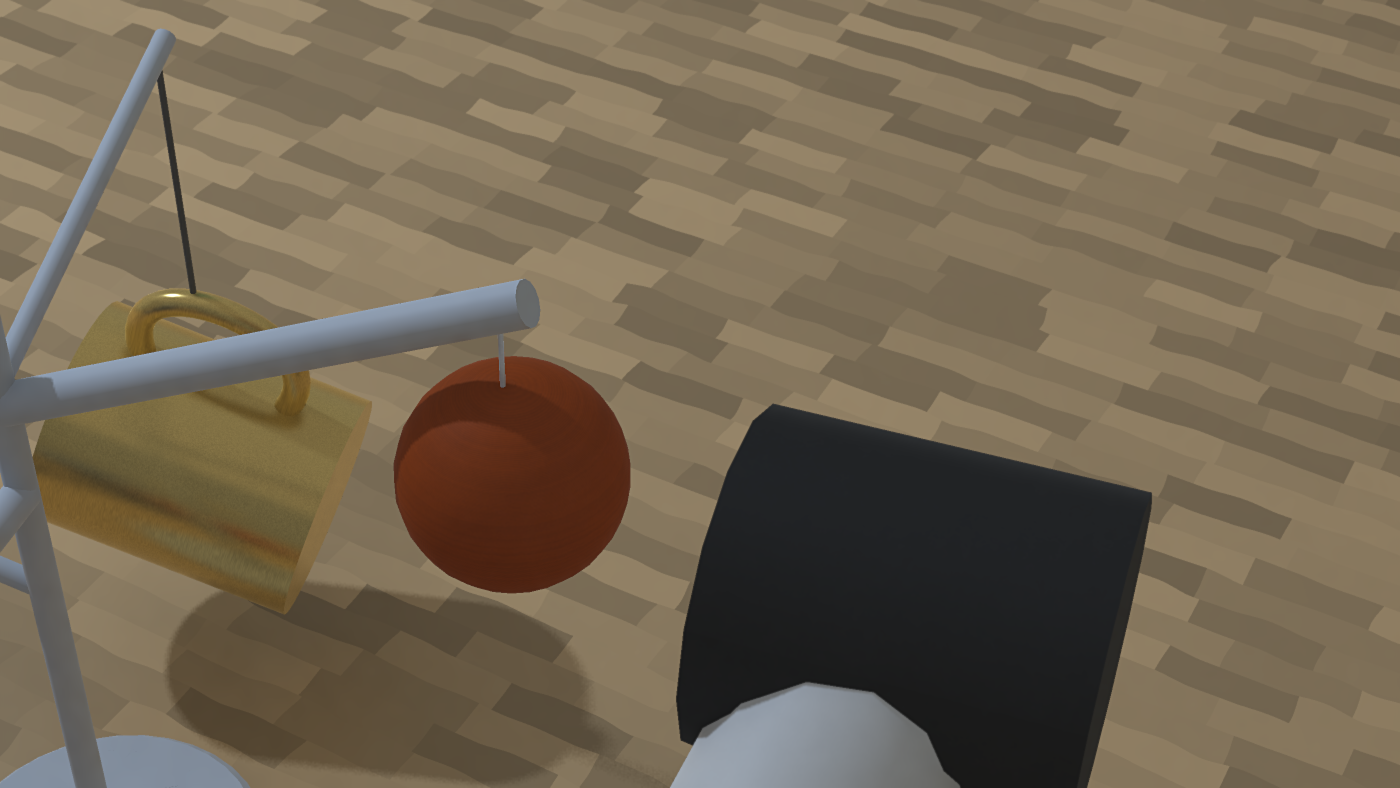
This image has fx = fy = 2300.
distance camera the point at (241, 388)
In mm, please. Its depth is about 829 mm.
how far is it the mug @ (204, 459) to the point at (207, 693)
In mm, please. Roughly 116 mm in a straight line.
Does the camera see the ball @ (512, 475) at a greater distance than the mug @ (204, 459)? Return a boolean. False
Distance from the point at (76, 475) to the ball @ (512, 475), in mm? Looks like 266 mm.
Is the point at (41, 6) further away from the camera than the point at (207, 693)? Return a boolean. True
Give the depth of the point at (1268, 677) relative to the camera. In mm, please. Maybe 903 mm.
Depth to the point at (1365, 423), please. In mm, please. 1021 mm.
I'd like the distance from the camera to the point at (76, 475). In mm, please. It's roughly 817 mm from the lens.
